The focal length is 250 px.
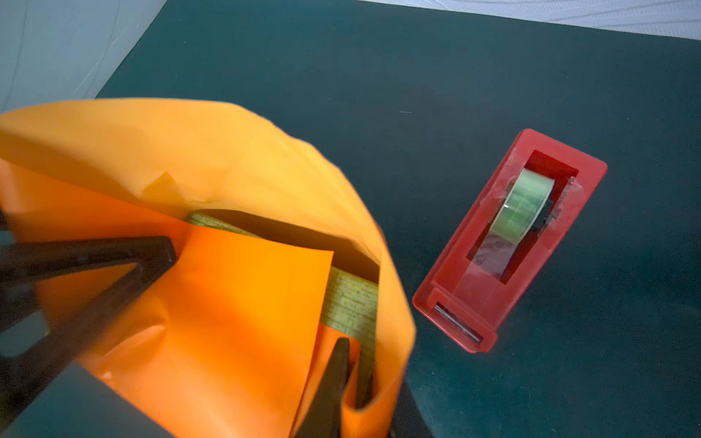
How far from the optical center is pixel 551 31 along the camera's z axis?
281 mm

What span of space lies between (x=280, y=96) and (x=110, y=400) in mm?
367

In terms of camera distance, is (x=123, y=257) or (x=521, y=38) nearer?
(x=123, y=257)

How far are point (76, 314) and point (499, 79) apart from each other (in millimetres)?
367

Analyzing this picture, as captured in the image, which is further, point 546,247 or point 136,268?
point 546,247

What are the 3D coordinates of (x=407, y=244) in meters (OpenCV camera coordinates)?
(0.045, 0.030, 0.239)

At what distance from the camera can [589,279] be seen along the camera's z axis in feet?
0.66

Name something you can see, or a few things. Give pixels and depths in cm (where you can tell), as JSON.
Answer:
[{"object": "red tape holder", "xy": [508, 243], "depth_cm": 16.5}, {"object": "gift box", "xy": [352, 303]}]

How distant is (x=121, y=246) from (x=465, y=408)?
0.24 meters

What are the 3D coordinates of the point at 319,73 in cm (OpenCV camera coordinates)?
(-5.7, -17.5, 33.3)

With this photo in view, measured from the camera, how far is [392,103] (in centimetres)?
29.4

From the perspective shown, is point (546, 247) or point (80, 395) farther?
point (80, 395)

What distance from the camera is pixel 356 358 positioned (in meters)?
0.08

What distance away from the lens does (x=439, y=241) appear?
9.19 inches

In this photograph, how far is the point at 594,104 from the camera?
0.803ft

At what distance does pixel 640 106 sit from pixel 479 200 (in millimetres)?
209

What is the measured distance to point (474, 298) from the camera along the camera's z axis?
16.5cm

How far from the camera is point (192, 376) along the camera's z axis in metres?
0.11
